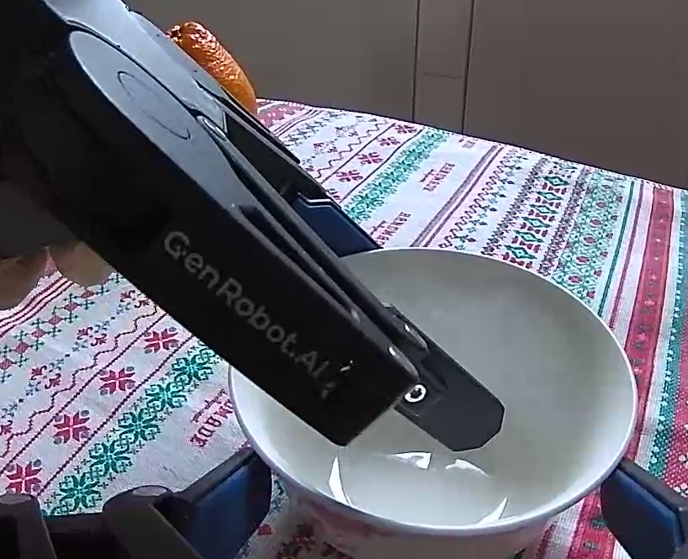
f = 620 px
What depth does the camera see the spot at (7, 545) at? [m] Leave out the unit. 0.08
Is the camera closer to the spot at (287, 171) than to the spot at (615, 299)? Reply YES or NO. YES
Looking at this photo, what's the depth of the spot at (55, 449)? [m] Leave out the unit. 0.21
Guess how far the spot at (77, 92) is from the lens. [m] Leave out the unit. 0.08
